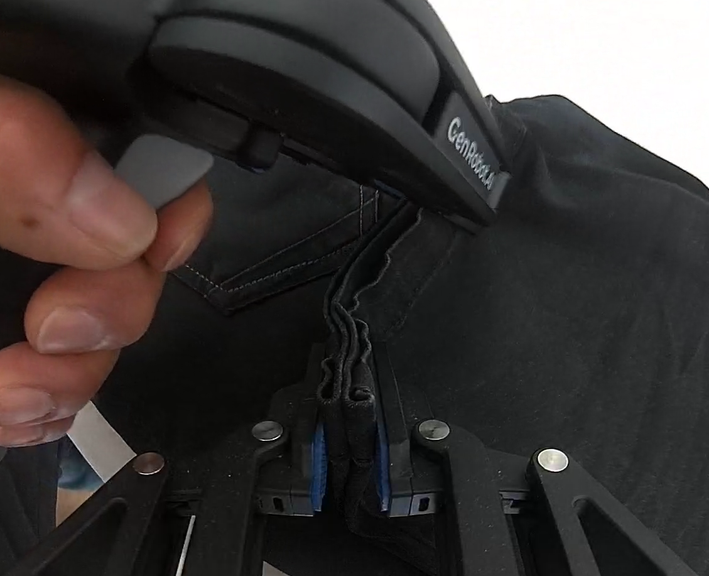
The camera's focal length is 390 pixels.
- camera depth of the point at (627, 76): 0.26 m
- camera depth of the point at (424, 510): 0.07 m
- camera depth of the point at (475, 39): 0.30 m
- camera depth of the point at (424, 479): 0.07 m
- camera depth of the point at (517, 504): 0.06 m
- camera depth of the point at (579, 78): 0.26 m
